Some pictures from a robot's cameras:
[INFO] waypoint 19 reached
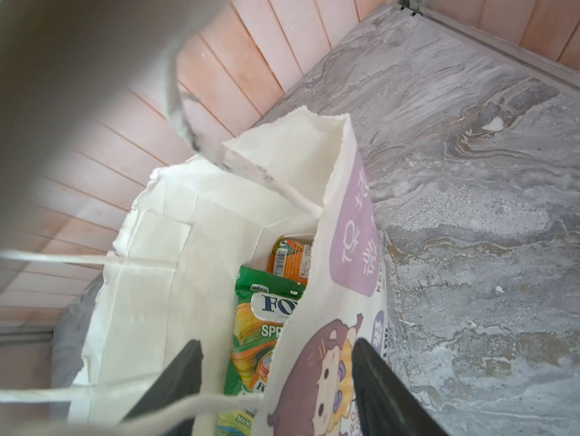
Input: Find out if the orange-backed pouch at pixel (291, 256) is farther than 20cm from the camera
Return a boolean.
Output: true
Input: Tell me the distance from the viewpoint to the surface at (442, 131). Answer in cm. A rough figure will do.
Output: 36
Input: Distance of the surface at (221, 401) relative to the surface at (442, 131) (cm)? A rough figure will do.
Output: 40
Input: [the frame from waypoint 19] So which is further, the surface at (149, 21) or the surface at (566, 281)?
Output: surface at (149, 21)
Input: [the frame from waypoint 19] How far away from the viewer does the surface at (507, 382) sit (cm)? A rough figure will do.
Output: 26
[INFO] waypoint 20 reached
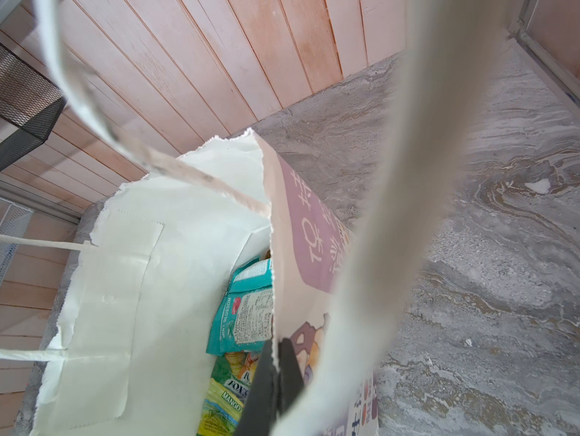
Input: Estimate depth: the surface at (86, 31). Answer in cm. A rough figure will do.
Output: 39
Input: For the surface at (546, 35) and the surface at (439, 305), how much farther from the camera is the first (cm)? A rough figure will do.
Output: 8
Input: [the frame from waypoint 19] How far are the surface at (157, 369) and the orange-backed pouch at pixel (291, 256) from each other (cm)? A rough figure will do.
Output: 18
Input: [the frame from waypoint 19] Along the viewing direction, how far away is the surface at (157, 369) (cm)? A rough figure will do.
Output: 17
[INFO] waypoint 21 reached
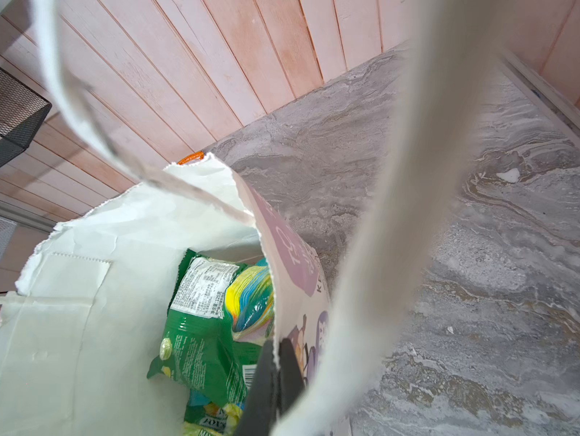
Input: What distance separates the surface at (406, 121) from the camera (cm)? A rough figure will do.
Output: 39
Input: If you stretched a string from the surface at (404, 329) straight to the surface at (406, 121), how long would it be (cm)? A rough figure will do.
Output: 29
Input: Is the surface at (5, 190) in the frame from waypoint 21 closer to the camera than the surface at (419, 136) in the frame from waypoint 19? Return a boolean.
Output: false
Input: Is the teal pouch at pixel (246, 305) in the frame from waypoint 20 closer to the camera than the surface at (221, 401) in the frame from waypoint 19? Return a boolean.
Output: false
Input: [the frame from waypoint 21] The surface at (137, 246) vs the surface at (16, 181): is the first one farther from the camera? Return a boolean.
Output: false
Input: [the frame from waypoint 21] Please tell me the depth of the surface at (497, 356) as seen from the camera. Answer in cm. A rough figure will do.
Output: 26
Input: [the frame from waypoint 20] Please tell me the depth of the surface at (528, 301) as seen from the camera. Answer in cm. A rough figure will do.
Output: 27
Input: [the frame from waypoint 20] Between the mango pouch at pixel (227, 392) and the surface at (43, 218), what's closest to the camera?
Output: mango pouch at pixel (227, 392)
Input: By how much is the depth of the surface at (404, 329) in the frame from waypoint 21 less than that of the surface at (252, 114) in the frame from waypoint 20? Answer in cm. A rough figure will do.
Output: 26
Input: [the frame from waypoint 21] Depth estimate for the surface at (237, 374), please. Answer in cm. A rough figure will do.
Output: 20
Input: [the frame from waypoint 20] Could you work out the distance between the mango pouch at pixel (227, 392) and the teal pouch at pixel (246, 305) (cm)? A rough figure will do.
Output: 8
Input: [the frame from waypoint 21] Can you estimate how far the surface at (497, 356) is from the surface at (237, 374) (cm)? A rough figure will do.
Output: 26
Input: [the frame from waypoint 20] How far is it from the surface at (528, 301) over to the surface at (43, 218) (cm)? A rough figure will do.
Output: 104
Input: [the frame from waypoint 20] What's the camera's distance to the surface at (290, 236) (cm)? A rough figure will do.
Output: 11
